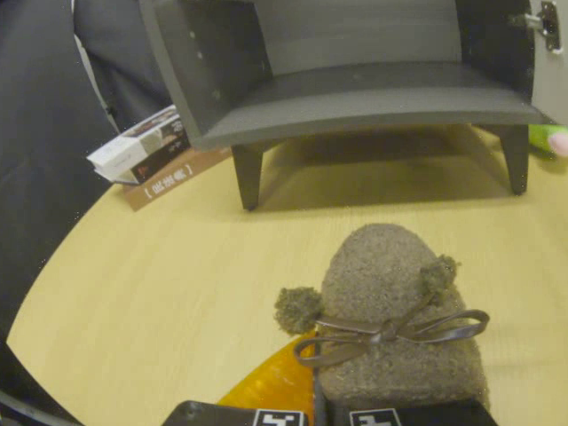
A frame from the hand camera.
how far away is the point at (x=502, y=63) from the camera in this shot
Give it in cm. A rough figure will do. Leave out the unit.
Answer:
23
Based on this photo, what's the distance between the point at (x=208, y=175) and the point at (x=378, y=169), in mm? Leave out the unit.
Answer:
320
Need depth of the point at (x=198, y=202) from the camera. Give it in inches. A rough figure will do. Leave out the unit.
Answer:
18
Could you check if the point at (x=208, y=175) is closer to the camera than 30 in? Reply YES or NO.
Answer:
YES.
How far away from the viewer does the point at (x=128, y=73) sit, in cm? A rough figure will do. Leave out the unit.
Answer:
71
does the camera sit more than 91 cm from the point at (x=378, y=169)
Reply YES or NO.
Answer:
NO.
